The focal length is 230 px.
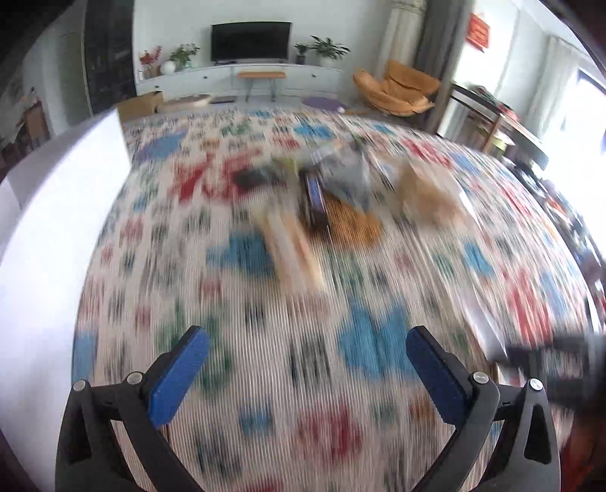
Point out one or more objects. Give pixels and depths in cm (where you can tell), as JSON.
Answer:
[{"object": "flat white panel", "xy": [53, 227]}, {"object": "dark television", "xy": [251, 42]}, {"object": "orange-brown lounge chair", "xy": [402, 89], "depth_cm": 153.6}]

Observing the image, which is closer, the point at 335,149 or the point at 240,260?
the point at 240,260

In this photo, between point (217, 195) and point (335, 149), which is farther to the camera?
point (335, 149)

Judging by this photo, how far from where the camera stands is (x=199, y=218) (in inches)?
8.09

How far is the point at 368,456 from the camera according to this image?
0.106 metres

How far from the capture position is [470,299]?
0.187m

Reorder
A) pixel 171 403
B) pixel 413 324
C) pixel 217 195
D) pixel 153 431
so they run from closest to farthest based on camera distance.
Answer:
pixel 153 431, pixel 171 403, pixel 413 324, pixel 217 195

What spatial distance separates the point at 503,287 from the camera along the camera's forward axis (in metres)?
0.204

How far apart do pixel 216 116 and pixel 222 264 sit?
0.365 metres

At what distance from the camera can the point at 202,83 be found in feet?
5.869

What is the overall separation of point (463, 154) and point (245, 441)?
26.51 inches

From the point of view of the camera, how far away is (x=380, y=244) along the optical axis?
21.4 centimetres

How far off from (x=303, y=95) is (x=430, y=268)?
8.568ft

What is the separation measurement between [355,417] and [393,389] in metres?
0.033

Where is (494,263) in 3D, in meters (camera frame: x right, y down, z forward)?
(0.239, 0.004, 0.226)

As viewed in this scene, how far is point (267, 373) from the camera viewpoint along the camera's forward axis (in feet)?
0.445

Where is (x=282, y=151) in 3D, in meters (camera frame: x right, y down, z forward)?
(-0.033, -0.150, 0.297)

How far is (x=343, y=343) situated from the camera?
154mm
